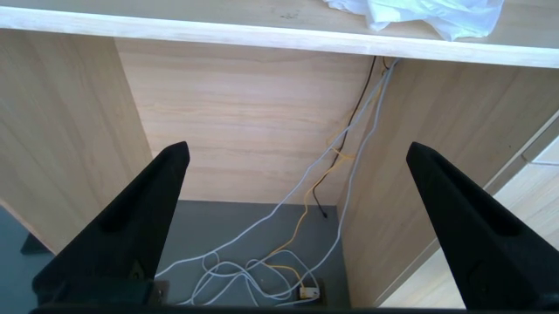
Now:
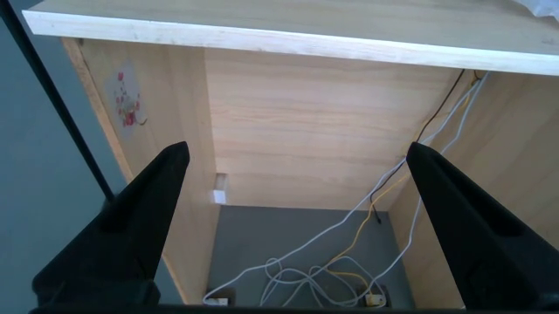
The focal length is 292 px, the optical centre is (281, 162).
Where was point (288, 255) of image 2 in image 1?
[227, 247]
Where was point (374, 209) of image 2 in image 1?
[317, 203]
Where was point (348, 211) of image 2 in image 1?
[294, 206]
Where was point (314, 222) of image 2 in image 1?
[259, 216]
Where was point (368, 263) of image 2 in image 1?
[307, 257]
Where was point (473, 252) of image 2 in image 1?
on the gripper
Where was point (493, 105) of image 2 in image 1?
[398, 95]
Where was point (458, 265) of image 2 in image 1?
on the gripper
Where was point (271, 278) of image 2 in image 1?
[206, 271]
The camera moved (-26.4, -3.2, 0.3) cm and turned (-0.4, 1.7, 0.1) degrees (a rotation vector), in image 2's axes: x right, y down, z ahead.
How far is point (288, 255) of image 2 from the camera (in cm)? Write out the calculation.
Same point in image 1: (227, 247)
Lens distortion: small
Corrected for the turn = (227, 247) rotated by (0.4, -1.7, -0.1) degrees = (218, 245)
Parallax in x = 218 - 288 = -70 px
Pixels from centre = 218 - 281 = -63 px
Depth = (focal length * move right - pixels from centre * move ahead) / parallax = (292 * (-26.4) - (-63) * 0.3) / (-70) = (-7708.8 - (-18.9)) / (-70) = -7689.9 / (-70) = 109.9 cm
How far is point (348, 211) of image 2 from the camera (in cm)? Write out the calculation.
Same point in image 1: (294, 206)
Lens distortion: small
Corrected for the turn = (294, 206) rotated by (0.4, -1.7, -0.1) degrees = (285, 204)
Parallax in x = 285 - 348 = -63 px
Pixels from centre = 285 - 281 = 4 px
Depth = (focal length * move right - pixels from centre * move ahead) / parallax = (292 * (-26.4) - 4 * 0.3) / (-63) = (-7708.8 - 1.2) / (-63) = -7710 / (-63) = 122.4 cm
